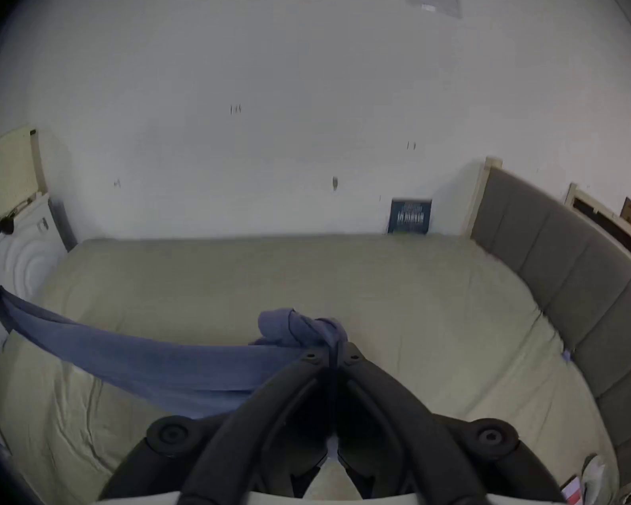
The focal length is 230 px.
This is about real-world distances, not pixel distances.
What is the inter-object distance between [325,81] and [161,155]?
65.1 centimetres

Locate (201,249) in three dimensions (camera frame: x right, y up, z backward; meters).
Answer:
(-0.415, 0.007, -0.757)

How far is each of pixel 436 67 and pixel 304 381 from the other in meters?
0.900

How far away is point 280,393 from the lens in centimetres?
6.9

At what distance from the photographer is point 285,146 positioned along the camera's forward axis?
27.48 inches

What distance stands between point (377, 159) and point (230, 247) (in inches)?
23.56

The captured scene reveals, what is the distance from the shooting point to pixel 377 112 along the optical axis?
630 millimetres

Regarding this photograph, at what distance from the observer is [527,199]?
1.512 ft

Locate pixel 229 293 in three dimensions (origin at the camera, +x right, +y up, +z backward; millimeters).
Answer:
(-227, -108, -567)

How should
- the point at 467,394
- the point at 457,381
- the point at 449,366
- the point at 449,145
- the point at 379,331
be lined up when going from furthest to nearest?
1. the point at 449,145
2. the point at 379,331
3. the point at 449,366
4. the point at 457,381
5. the point at 467,394

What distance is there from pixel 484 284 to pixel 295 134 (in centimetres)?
75.2

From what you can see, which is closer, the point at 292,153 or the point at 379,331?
the point at 379,331

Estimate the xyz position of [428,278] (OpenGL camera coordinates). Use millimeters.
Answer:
(316, -77, -581)

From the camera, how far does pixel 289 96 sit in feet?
1.983

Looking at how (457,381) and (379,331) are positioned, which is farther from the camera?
(379,331)

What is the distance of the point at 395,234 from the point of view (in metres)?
0.824

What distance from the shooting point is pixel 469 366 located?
343mm

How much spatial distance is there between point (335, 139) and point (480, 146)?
0.578m

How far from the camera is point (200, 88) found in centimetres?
56.9

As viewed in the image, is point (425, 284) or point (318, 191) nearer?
point (425, 284)

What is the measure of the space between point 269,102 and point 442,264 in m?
0.757

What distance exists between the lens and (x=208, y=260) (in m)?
0.695

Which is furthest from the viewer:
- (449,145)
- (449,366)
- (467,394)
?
(449,145)
